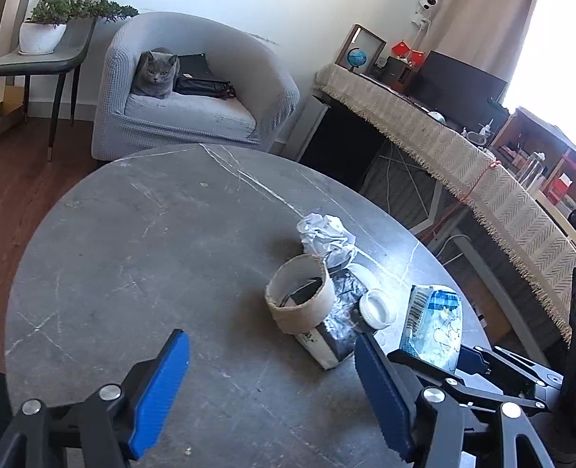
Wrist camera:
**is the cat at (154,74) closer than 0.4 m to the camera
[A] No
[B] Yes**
A

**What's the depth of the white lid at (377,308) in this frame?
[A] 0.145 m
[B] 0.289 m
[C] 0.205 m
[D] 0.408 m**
C

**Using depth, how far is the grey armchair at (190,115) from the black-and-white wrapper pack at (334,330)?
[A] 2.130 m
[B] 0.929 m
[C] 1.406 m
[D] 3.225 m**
B

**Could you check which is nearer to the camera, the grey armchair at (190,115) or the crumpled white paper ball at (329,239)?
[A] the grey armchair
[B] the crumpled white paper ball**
B

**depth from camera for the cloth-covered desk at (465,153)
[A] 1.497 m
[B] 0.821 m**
B

